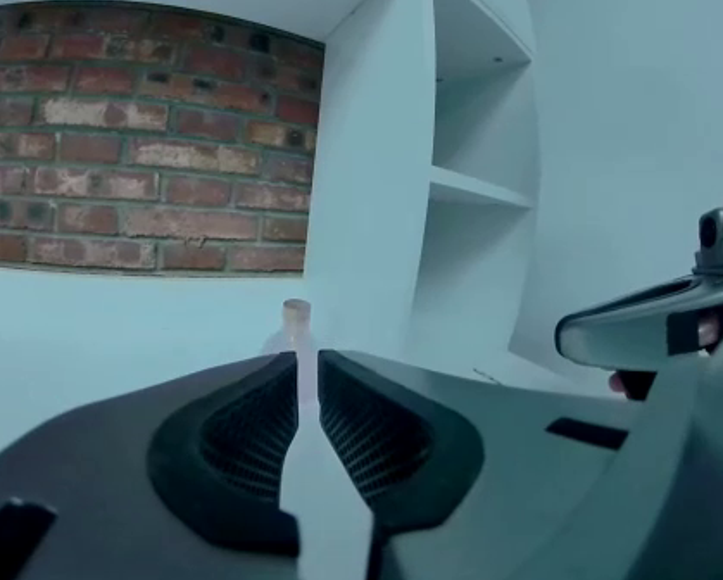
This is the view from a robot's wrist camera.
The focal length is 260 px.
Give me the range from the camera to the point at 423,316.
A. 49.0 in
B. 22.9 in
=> B.
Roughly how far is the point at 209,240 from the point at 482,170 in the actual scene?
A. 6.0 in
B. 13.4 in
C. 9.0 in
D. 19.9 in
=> D.
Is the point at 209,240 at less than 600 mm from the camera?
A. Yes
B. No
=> A.
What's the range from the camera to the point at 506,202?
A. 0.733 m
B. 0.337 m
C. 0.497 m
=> B.
